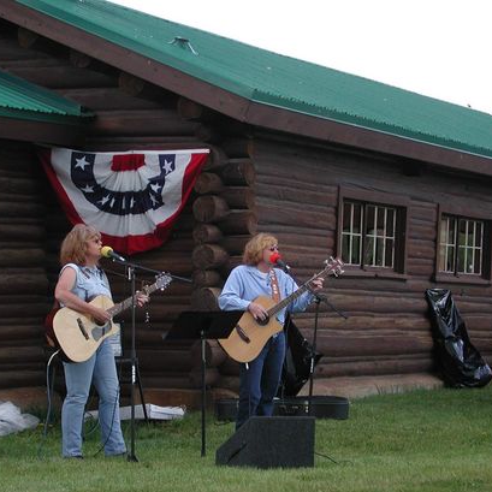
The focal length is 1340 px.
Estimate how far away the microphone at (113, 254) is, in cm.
1038.3
